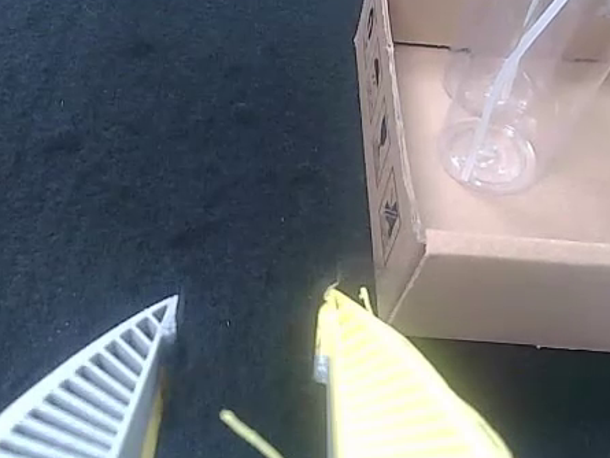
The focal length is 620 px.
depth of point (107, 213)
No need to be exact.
21 centimeters or so.
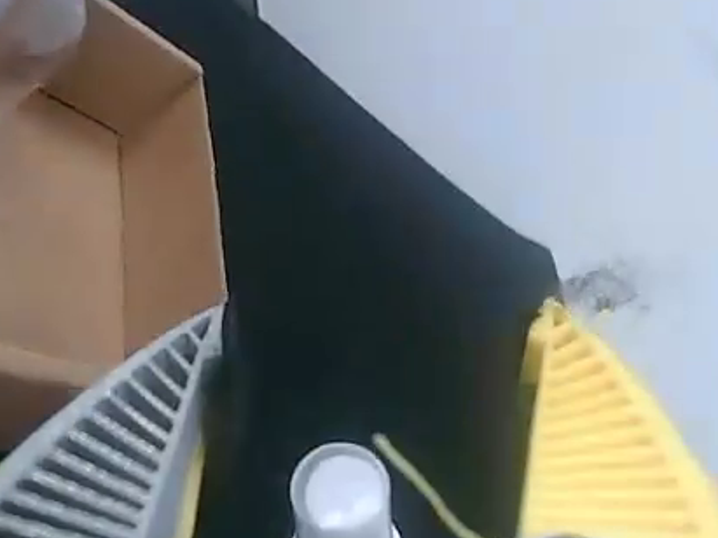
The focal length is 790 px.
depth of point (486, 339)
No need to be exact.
59 centimeters or so.
